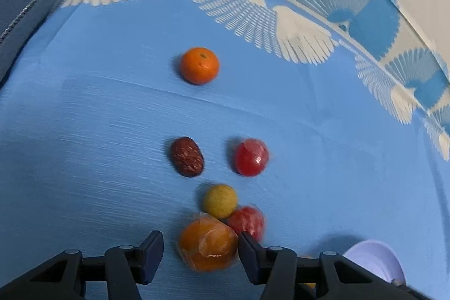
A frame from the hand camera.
the red fruit @ [252, 151] breadth (cm): 3.0
viewer distance to the yellow fruit @ [221, 198] (cm): 18.4
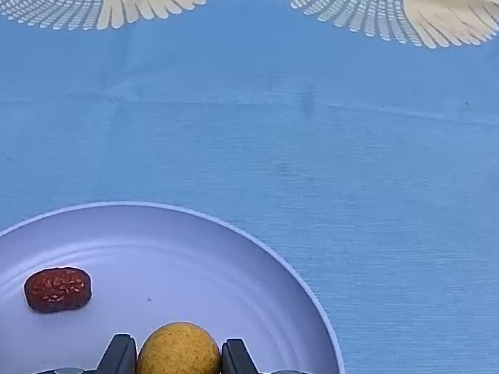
the dark red date @ [50, 289] breadth (cm): 2.1
viewer distance to the dark red date @ [50, 289] (cm): 25.2
